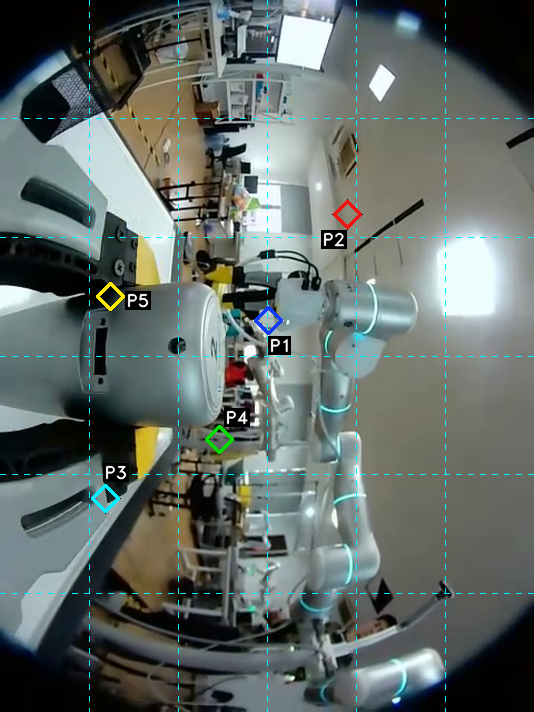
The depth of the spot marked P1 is 4.70 meters.
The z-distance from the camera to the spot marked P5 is 0.07 meters.
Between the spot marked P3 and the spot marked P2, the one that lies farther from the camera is the spot marked P2.
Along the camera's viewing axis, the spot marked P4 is 2.21 meters out.
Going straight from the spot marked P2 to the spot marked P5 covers 4.28 meters.
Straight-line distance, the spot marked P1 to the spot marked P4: 3.01 meters.
